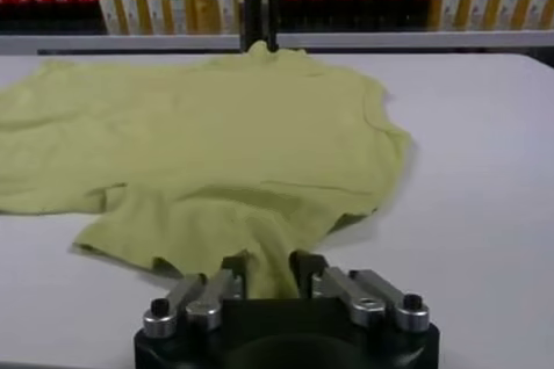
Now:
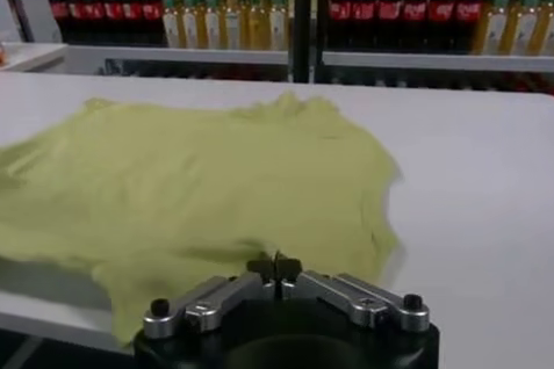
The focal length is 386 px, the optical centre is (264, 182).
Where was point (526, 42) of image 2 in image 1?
[480, 17]
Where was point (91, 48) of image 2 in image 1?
[18, 37]
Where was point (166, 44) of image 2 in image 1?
[105, 31]
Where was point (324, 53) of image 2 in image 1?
[278, 36]
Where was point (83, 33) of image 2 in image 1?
[7, 21]
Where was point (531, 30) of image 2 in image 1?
[484, 5]
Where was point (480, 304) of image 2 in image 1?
[503, 272]
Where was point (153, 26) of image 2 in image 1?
[89, 10]
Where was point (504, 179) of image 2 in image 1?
[494, 134]
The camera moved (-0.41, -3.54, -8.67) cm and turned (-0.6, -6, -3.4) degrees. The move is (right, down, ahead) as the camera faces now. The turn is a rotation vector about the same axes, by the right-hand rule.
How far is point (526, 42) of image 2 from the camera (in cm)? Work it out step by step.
Match in image 1: (480, 17)
Lens distortion: small
Corrected for the turn = (480, 17) rotated by (0.6, 6, 3.4) degrees = (548, 16)
Parallax in y = 16 - 42 = -26 px
Pixels from centre = 16 - 182 = -166 px
Depth = (focal length × move down - pixels from centre × move ahead) / parallax = (386 × (-3.54) - (-166) × (-8.67)) / (-26) = (-1366.44 - 1439.22) / (-26) = -2805.66 / (-26) = 107.9 cm
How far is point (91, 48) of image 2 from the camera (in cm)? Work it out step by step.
Match in image 1: (18, 37)
Lens distortion: small
Corrected for the turn = (18, 37) rotated by (0.6, 6, 3.4) degrees = (79, 28)
Parallax in y = 28 - 48 = -20 px
Pixels from centre = 28 - 182 = -154 px
Depth = (focal length × move down - pixels from centre × move ahead) / parallax = (386 × (-3.54) - (-154) × (-8.67)) / (-20) = (-1366.44 - 1335.18) / (-20) = -2701.62 / (-20) = 135.1 cm
